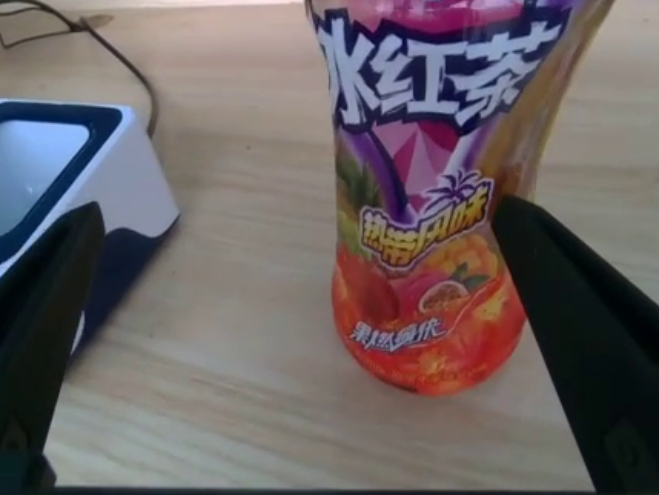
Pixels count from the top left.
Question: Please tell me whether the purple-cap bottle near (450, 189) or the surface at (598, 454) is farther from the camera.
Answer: The purple-cap bottle near (450, 189).

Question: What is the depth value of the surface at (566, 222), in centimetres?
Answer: 22.5 centimetres.

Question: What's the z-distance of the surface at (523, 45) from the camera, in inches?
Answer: 3.6 inches.

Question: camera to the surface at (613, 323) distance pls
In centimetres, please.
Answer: 8.9 centimetres.

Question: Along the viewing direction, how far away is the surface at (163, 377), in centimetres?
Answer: 18.6 centimetres.

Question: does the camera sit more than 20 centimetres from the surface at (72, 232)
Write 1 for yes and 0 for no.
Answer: 0

